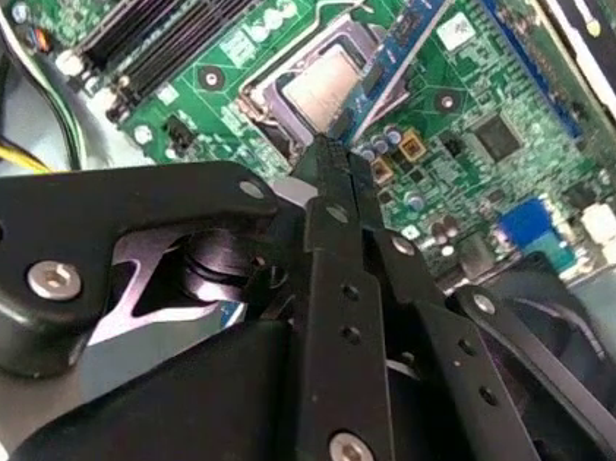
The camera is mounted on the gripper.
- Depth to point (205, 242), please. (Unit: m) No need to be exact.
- 0.11m
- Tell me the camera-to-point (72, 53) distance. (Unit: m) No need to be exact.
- 0.23m
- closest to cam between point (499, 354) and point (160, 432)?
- Point (160, 432)
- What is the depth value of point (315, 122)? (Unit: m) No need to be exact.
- 0.26m
